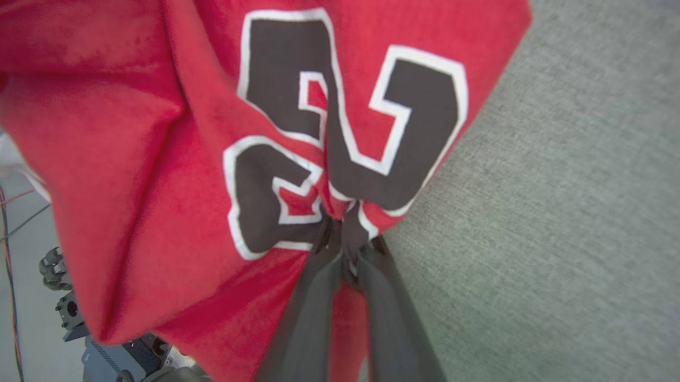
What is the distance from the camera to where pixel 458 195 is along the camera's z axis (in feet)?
0.265

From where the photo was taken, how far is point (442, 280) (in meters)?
0.087

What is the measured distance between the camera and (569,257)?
0.073 metres

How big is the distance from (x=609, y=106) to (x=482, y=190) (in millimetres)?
39

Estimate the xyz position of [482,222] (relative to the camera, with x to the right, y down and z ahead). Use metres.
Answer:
(0.044, 0.010, 0.080)

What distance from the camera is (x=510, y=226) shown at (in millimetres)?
77

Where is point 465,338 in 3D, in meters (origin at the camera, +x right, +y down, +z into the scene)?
(0.043, 0.051, 0.087)

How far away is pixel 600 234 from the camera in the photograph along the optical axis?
7.0 cm

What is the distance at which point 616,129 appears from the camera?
6.7cm

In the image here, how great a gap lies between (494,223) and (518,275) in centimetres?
1.8

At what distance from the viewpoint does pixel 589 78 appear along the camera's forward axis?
0.223ft

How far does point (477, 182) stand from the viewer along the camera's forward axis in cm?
7.8

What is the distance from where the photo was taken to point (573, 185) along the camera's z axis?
0.070 meters

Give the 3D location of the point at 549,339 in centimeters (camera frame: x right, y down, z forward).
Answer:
(6.6, 4.7, 7.8)

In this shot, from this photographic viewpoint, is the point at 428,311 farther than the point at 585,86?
Yes

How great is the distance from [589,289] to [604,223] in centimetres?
2.0

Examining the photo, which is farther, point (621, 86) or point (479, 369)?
point (479, 369)

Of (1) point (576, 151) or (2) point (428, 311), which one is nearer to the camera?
(1) point (576, 151)

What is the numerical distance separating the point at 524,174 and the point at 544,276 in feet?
0.104

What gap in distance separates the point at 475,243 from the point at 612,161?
0.042 metres
